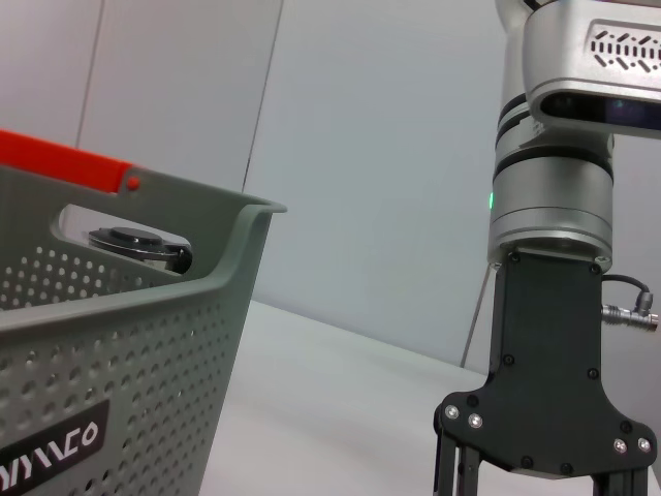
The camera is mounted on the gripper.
Q1. Give me the range from the camera to the spot at <24, 93>. Answer in a sentence.
A1. From the viewpoint of this photo, the spot at <24, 93> is 53.2 cm away.

Q2. I'd like the distance from the camera to the spot at <542, 404>. Answer in a sentence.
A2. The spot at <542, 404> is at a depth of 23.6 cm.

Q3. Find the real distance, not the image one, between the bin wall at <124, 351> and the spot at <542, 404>. Answer in a sentence.
A3. The straight-line distance between the bin wall at <124, 351> and the spot at <542, 404> is 15.9 cm.

Q4. Of the two, the bin wall at <124, 351> and the spot at <66, 260>, which is closest to the camera? Answer in a sentence.
A4. Depth-wise, of the bin wall at <124, 351> and the spot at <66, 260>, the nearer is the bin wall at <124, 351>.

